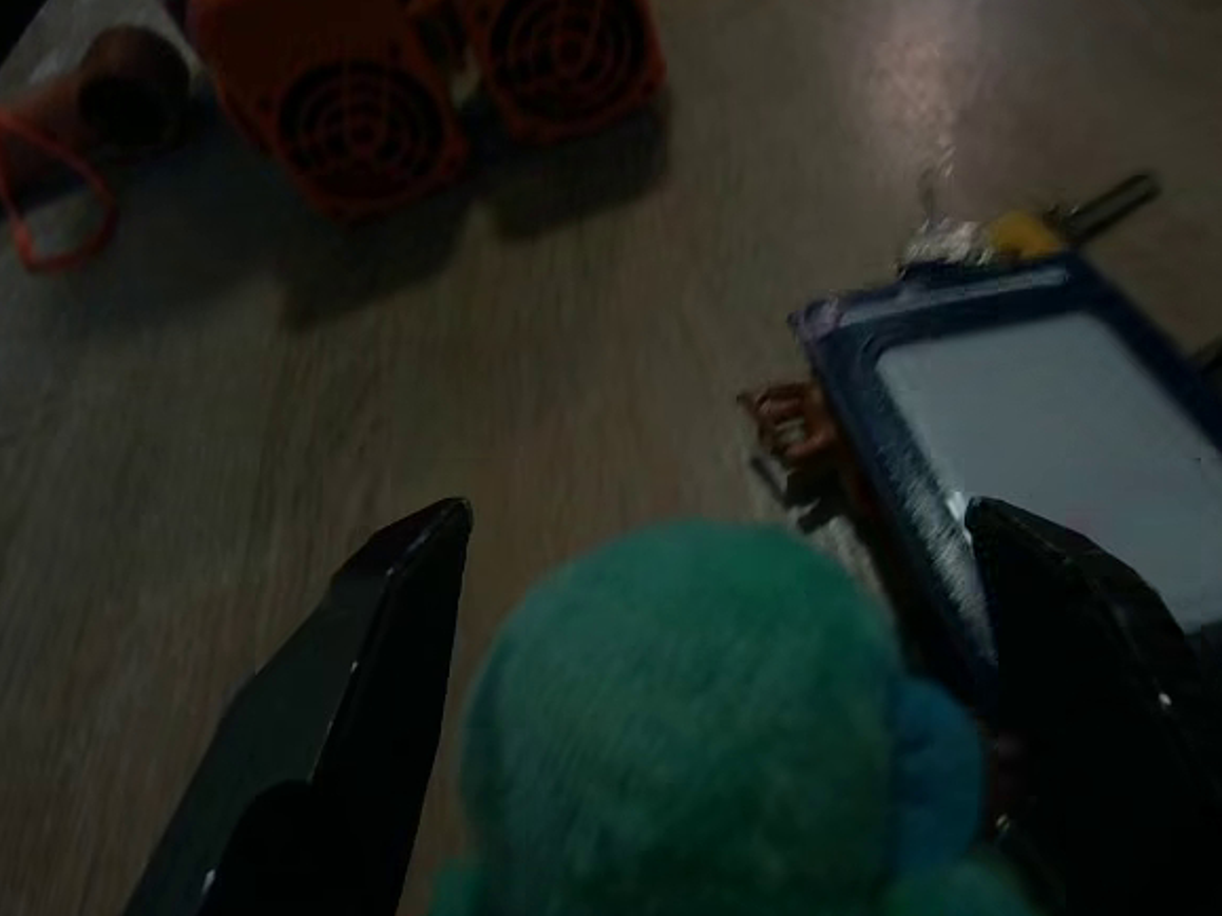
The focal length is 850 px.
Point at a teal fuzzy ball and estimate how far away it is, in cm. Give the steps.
Location: (703, 741)
Opposite edges: (465, 726), (974, 726)
Size in the image = 974 − 465 = 509 px
True size ≈ 6.4 cm
Distance from the camera = focal length × true size ÷ size in the image = 850 × 6.4 ÷ 509 = 10.7 cm
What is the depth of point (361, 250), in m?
0.291
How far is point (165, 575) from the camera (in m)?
0.224
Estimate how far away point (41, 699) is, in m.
0.209
